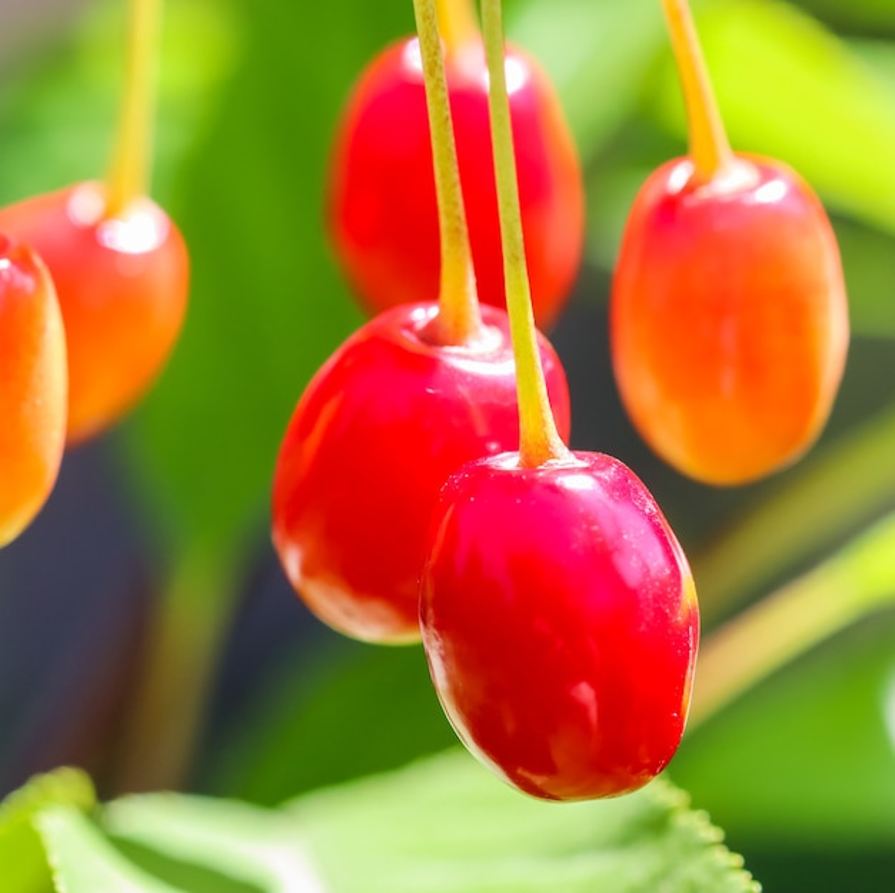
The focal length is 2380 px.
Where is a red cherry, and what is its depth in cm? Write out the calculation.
Location: (561, 625)
Endpoints: (515, 453), (601, 796)
Size in pixels = √((601 − 515)² + (796 − 453)²) = 354 px
Physical size ≈ 1.6 cm
Depth = focal length × physical size / size in pixels = 2380 × 1.6 / 354 = 10.8 cm
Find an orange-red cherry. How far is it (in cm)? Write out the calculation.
Location: (728, 319)
Endpoints: (731, 482), (737, 156)
Size in pixels = √((737 − 731)² + (482 − 156)²) = 326 px
Physical size ≈ 1.8 cm
Depth = focal length × physical size / size in pixels = 2380 × 1.8 / 326 = 13.1 cm
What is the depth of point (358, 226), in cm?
14.6
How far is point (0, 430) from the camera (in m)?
0.114
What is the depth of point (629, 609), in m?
0.107
